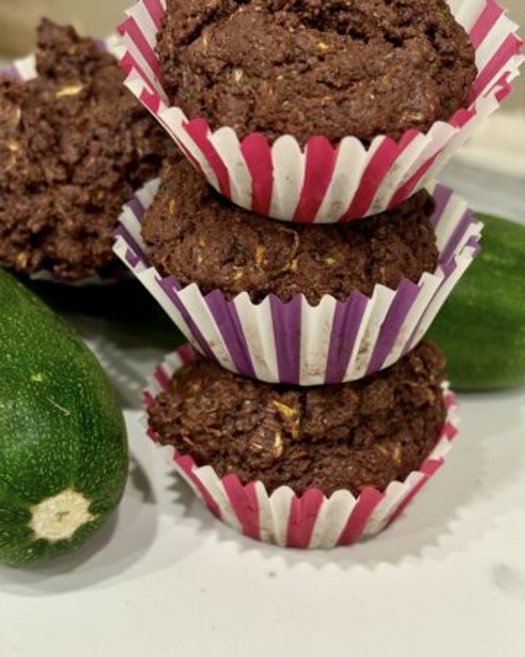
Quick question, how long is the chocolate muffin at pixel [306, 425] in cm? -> 6.7
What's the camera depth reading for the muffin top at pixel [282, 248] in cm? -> 32.4
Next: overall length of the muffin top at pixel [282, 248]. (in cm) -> 6.5
